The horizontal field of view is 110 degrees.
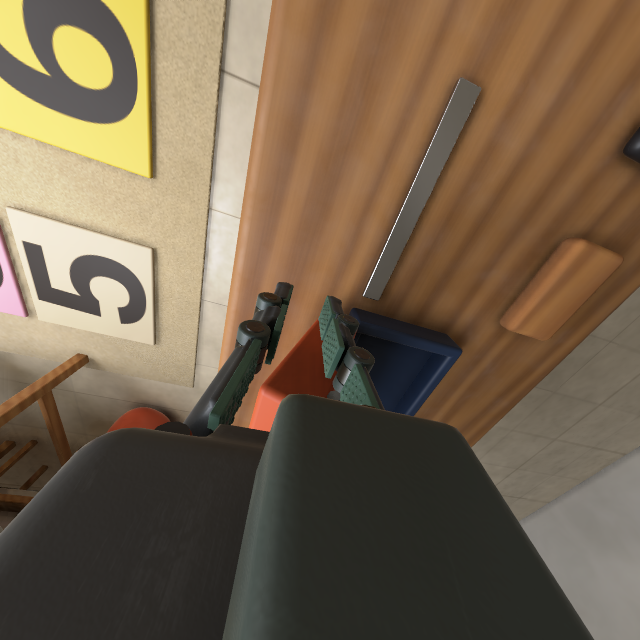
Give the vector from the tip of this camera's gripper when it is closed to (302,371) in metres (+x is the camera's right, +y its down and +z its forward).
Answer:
(-0.003, 0.045, 0.005)

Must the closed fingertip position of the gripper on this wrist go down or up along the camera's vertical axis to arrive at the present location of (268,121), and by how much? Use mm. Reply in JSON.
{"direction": "up", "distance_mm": 201}

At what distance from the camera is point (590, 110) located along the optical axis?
0.780 ft

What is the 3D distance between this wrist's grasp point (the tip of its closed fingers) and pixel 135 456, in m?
0.14

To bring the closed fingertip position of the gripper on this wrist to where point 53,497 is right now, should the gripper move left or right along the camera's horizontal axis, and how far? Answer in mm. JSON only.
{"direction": "left", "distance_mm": 26}

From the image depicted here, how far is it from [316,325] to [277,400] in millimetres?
112

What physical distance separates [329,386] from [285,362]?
0.04m

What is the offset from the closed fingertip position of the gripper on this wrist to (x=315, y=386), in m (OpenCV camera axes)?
(0.007, 0.054, -0.005)

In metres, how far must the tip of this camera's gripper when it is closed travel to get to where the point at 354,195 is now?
0.18

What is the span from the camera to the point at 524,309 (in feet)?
1.05

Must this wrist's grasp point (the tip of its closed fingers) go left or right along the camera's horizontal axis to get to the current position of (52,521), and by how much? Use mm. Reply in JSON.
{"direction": "left", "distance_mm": 24}

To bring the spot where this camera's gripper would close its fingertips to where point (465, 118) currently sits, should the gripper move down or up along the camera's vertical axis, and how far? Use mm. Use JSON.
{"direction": "up", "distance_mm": 203}

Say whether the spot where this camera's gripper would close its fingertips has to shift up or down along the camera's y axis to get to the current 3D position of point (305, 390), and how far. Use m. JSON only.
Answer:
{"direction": "down", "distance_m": 0.055}

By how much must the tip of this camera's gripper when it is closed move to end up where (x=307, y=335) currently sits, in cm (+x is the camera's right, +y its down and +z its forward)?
(-0.2, 2.0, 5.3)

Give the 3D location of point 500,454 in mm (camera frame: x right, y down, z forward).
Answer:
(1582, 1179, 1967)

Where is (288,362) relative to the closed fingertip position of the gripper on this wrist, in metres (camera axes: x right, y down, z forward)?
(-0.015, 0.039, 0.008)

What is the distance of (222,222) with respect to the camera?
3.294 ft

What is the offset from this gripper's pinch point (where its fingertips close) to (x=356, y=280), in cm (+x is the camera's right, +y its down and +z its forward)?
(6.3, -5.2, 14.7)

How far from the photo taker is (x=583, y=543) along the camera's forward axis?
2.14 metres
